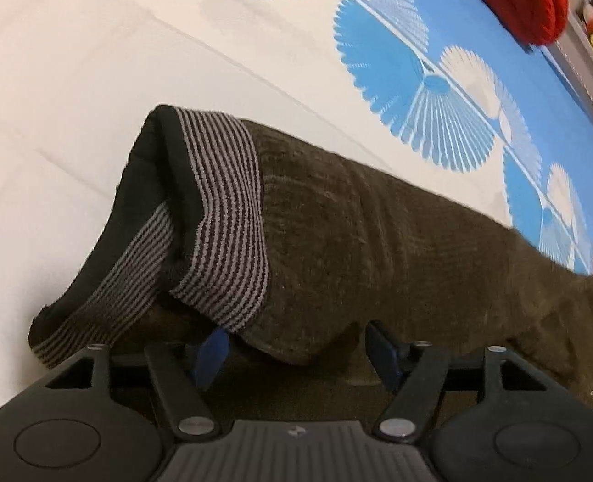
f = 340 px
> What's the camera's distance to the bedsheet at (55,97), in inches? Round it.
7 in
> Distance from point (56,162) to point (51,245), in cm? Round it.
5 cm
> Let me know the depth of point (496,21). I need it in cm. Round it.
55 cm
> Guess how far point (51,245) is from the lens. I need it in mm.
166 mm
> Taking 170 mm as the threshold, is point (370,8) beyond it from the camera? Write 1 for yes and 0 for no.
1
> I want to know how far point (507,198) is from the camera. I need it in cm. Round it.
39 cm
